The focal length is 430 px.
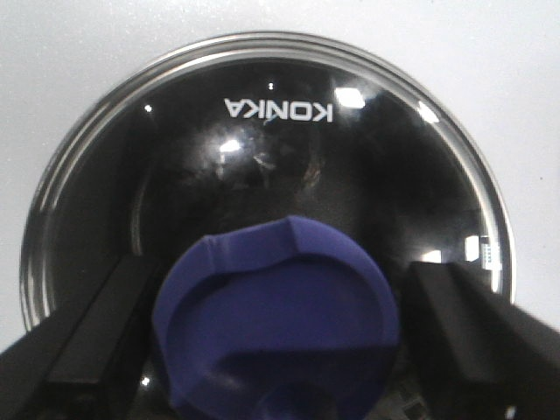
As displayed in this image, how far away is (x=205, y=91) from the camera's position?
5.79 inches

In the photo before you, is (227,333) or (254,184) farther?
(254,184)

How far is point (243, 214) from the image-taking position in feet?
0.49

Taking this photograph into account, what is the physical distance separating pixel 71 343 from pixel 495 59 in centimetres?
23.9

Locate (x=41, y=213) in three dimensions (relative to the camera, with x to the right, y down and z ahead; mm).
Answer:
(-80, 8, 146)

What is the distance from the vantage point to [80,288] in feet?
0.29

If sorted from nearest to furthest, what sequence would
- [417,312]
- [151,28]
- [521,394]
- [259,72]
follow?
[521,394] → [417,312] → [259,72] → [151,28]

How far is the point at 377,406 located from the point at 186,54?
0.455ft

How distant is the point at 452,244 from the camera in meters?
0.15

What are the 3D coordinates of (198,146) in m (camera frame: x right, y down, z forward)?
(-0.029, -0.015, 0.150)

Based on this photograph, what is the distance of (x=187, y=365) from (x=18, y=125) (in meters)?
0.19

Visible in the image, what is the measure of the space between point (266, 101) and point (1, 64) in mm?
168

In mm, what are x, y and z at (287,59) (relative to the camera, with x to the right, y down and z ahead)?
(2, -44, 145)

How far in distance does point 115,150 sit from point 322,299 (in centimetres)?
9.2

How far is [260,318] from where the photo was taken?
0.341ft

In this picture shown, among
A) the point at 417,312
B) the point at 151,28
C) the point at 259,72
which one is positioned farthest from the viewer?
the point at 151,28

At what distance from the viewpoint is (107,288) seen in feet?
0.30

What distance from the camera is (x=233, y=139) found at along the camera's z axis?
14.9 centimetres

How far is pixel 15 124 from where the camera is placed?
23.1 centimetres

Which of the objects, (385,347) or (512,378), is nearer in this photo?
(512,378)

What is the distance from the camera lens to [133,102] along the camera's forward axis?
0.15m

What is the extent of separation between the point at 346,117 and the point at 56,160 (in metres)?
0.10

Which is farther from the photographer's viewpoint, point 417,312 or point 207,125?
point 207,125
